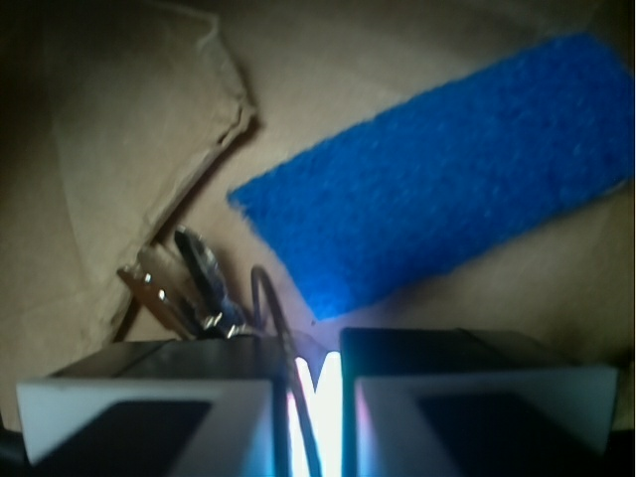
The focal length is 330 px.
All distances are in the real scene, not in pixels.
### What's the straight distance from the spot at <62, 48> over to the spot at <505, 78>?
Around 11.3 centimetres.

### Camera distance of the spot at <229, 276>?
Around 7.6 centimetres.

### Depth order question: does the spot at <62, 48> come after the spot at <505, 78> going away from the camera?
Yes.

### Could you estimate how far the spot at <262, 25> is from the camera?
Around 7.7 centimetres.

### I'd like the distance from the camera to the spot at <73, 315>.
Around 8.1 centimetres.

